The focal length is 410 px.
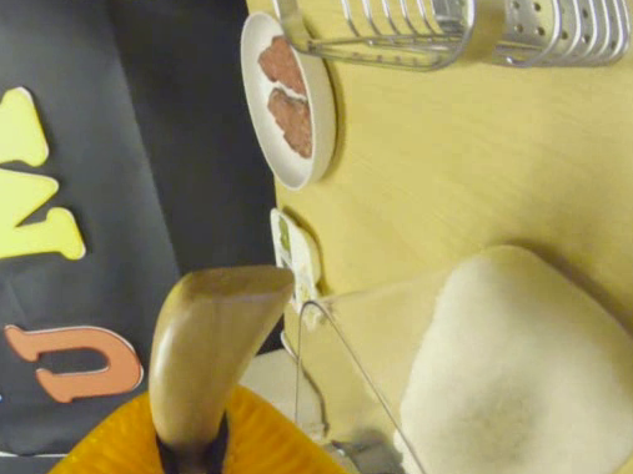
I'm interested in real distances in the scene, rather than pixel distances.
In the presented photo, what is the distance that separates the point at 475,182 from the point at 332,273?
307 mm

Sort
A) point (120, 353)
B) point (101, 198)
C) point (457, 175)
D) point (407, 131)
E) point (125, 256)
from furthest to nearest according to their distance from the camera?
point (120, 353) > point (125, 256) > point (101, 198) > point (407, 131) > point (457, 175)

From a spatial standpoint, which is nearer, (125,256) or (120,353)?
(125,256)

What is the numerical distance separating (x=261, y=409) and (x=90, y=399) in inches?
34.95

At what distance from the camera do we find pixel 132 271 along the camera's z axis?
0.653 meters

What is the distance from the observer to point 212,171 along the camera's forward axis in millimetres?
614

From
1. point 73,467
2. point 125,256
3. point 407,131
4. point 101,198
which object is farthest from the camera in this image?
point 125,256

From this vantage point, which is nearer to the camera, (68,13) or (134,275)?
(68,13)

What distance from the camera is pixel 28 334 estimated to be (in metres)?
0.642

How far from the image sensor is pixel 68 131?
0.503m

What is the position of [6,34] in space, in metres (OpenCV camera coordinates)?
(-0.417, -0.347, 0.377)

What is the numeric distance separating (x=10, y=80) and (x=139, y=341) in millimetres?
605

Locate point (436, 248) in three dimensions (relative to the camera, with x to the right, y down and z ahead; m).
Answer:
(0.099, 0.011, 0.314)

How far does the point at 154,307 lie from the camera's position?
0.698m

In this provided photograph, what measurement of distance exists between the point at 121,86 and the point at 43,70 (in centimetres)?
12.8

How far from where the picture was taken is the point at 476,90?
0.214 m

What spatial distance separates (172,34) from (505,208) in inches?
20.11

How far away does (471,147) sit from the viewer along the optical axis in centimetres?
24.2

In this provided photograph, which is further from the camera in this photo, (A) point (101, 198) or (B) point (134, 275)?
(B) point (134, 275)

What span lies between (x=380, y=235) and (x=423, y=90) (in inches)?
6.81

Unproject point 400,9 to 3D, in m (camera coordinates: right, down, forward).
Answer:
(0.075, -0.175, 0.237)

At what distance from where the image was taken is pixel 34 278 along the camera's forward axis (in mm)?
599

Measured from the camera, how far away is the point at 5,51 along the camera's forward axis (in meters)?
0.393
